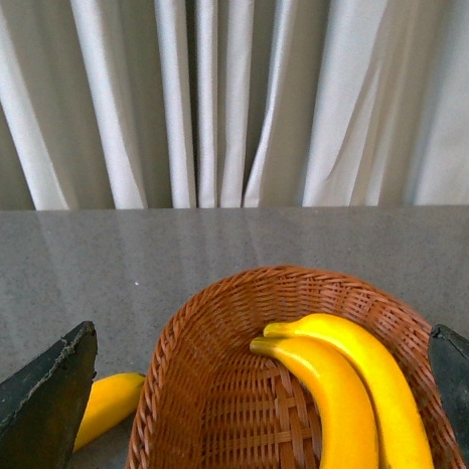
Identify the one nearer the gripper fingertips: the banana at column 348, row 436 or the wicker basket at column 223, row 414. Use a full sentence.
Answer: From the fingertips, the nearer of the banana at column 348, row 436 and the wicker basket is the banana.
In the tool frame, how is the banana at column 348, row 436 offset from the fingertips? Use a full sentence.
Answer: The fingertips will meet the banana at column 348, row 436 after a gripper-frame move of 2.8 inches right, 6.9 inches down and 3.6 inches forward.
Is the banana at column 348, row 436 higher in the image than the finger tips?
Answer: No.
